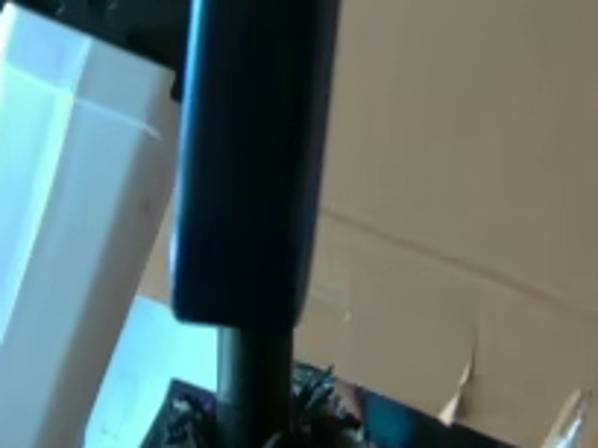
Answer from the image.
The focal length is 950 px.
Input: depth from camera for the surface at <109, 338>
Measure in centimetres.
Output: 27.9 cm
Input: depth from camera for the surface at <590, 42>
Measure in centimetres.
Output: 81.1 cm
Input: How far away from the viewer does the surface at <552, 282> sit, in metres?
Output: 0.884 m
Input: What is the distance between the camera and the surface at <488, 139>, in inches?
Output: 33.6 in
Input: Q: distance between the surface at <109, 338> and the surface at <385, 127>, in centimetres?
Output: 61.2 cm
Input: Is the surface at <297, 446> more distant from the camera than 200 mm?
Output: no
